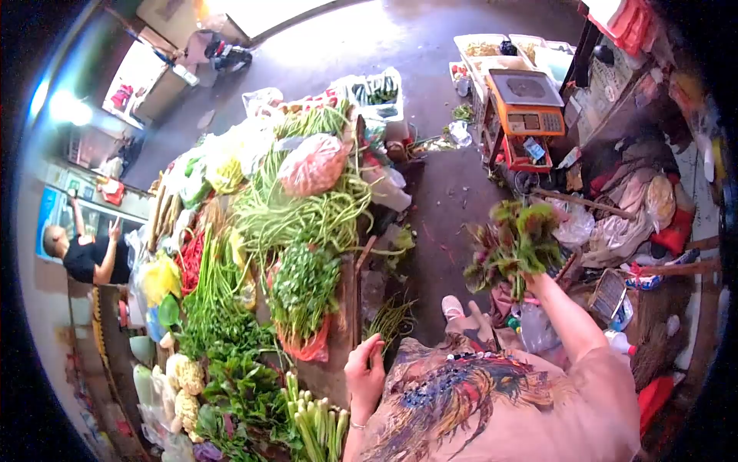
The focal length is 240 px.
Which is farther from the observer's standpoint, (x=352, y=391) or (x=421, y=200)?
(x=421, y=200)

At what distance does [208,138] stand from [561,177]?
6.621 ft

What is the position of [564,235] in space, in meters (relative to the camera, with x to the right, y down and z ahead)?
(0.852, 0.020, 0.836)

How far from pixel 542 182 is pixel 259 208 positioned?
4.570ft

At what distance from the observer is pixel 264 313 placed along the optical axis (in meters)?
0.710

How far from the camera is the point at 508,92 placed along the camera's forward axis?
751 mm

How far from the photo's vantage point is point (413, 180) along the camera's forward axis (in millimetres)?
1384

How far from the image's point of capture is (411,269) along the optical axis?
4.285 ft

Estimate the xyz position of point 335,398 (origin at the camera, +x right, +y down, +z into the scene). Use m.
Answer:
(-0.126, 0.493, 0.563)

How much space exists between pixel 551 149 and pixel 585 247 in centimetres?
52.8

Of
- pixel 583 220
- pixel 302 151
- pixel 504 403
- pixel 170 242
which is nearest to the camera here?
pixel 504 403

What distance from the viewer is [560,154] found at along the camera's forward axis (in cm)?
91.0

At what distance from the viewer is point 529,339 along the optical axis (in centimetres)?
84.9

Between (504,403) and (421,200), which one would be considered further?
(421,200)

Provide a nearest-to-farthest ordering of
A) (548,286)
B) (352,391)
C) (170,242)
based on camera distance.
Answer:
(352,391) → (548,286) → (170,242)

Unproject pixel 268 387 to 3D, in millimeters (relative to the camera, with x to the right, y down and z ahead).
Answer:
(-352, 498, 573)

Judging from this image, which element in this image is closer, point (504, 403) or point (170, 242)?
point (504, 403)

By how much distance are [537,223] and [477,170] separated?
0.920m

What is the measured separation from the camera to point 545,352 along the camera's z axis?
81.0cm

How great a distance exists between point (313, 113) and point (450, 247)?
0.964 m

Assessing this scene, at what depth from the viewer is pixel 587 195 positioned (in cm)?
80.0

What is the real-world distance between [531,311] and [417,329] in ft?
2.099

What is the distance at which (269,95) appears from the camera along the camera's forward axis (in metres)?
1.924
